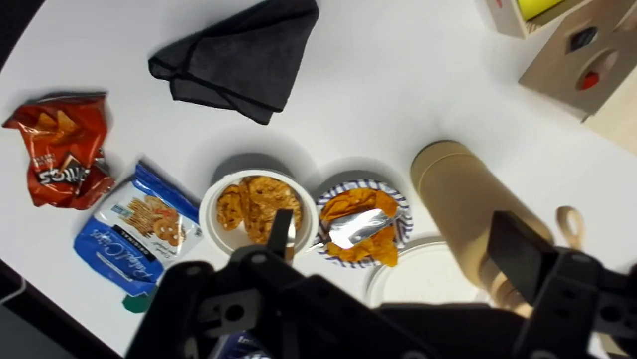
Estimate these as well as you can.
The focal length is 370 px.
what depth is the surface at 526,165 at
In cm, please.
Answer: Depth: 52.9 cm.
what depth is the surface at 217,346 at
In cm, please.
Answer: Depth: 11.2 cm.
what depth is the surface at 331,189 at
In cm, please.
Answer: Depth: 49.6 cm.
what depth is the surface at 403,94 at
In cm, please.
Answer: Depth: 47.3 cm.
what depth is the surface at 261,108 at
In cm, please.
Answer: Depth: 45.1 cm.
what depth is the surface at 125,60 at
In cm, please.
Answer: Depth: 44.0 cm.
